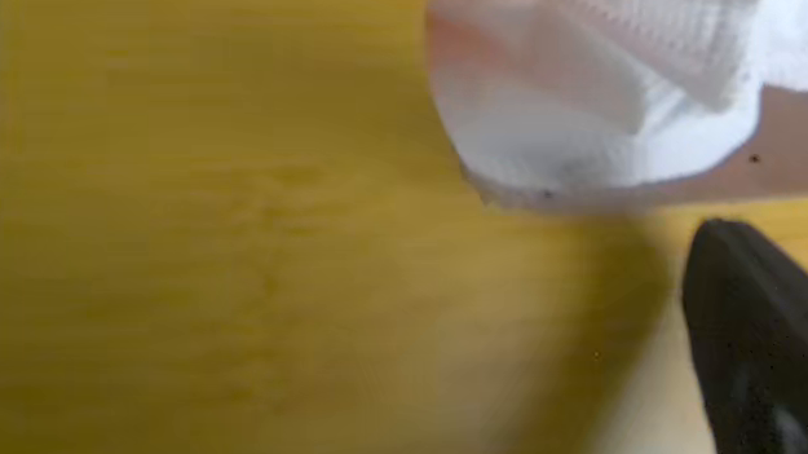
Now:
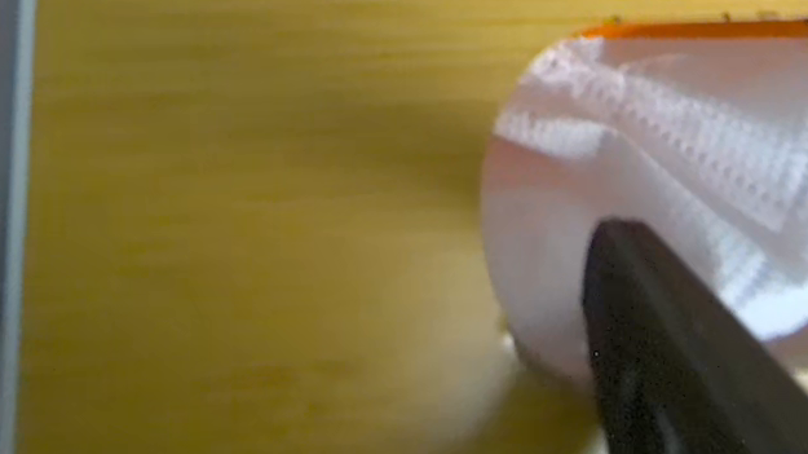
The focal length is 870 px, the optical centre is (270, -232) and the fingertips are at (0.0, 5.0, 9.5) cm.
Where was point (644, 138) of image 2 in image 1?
[573, 8]
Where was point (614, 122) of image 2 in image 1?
out of view
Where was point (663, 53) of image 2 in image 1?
out of view
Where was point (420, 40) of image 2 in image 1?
out of view
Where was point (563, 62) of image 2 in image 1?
out of view
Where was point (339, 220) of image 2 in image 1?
[297, 39]
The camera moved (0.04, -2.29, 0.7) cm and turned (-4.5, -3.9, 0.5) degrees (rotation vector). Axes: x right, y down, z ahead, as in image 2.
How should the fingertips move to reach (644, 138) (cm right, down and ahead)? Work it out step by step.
In image 1: (573, 8)
Lens distortion: small
With the camera's turn undone = (573, 8) rotated by (4.5, 3.9, -0.5) degrees = (637, -62)
Disparity in y = -62 − 138 = -200 px
Pixels from centre = -62 − (-232) = 170 px
Depth = (focal length × move down − pixels from centre × move ahead) / disparity = (870 × (-2.29) − 170 × 0.7) / (-200) = (-1992.3 − 119) / (-200) = -2111.3 / (-200) = 10.6 cm
Right of the camera ≈ 4.6 cm
Down from the camera ≈ 4.2 cm
From the fingertips = (right, down, depth) − fingertips = (4.6, 4.2, 10.6) − (0.0, 5.0, 9.5) = (4.6, -0.8, 1.1) cm
If I closed now, would that point be between the fingertips? maybe
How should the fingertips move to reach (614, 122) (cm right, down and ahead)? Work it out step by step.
In image 1: out of view, so can't triangulate
Depth by eye ≈ 10.2 cm
Right of the camera ≈ 4.0 cm
Down from the camera ≈ 3.9 cm
From the fingertips = (right, down, depth) − fingertips = (4.0, 3.9, 10.2) − (0.0, 5.0, 9.5) = (4.0, -1.1, 0.7) cm
If I closed now, would that point be between the fingertips? maybe
